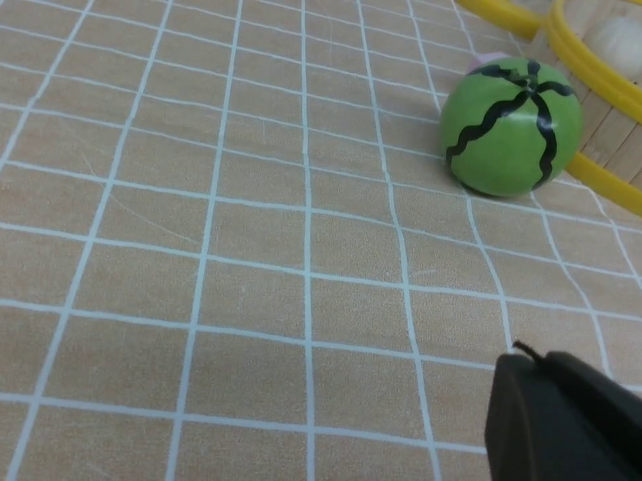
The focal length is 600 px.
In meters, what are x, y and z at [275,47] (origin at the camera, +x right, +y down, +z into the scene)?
(-0.031, -0.135, 0.421)

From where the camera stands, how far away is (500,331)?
0.283 meters

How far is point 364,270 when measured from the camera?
288 mm

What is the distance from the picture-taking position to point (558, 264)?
332 mm

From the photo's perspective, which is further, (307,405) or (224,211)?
(224,211)

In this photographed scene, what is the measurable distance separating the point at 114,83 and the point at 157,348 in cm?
18.0

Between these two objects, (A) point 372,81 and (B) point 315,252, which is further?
(A) point 372,81

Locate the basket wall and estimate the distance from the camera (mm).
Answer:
(636, 144), 374 mm

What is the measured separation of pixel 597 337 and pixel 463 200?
0.101 metres

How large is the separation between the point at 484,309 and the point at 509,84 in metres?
0.118

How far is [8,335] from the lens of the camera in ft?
0.705

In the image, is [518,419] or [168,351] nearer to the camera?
[518,419]

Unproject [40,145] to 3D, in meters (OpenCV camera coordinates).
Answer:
(-0.135, -0.046, 0.288)

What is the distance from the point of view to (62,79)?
33.0 cm

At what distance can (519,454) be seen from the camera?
0.096m

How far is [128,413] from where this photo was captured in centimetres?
20.7

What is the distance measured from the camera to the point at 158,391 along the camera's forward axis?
0.215 m

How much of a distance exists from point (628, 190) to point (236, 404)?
293mm
